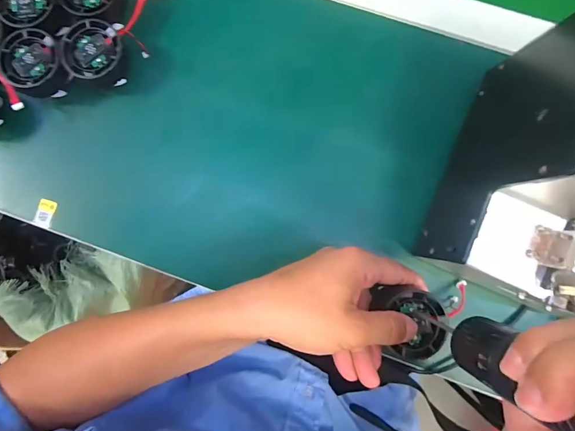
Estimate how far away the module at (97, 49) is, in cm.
32.2
